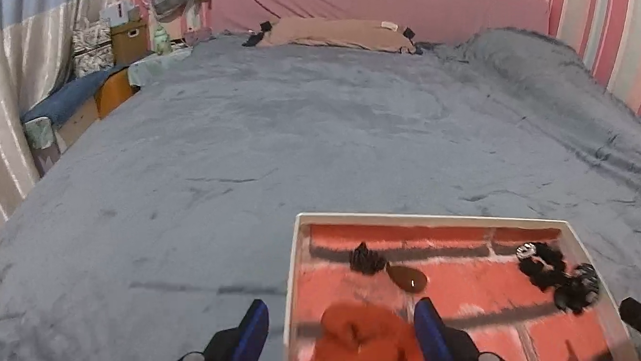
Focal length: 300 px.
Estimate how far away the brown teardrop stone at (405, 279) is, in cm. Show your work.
Actual size ~ 3.7 cm
Endpoints: (388, 275), (427, 284)
Apparent size = sqrt((427 - 388)**2 + (284 - 275)**2) = 40 px
Depth = focal length * actual size / apparent size = 300 * 3.7 / 40 = 27.8 cm
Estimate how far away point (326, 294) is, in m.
0.248
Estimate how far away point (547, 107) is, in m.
0.709
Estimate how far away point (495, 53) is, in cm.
102.6
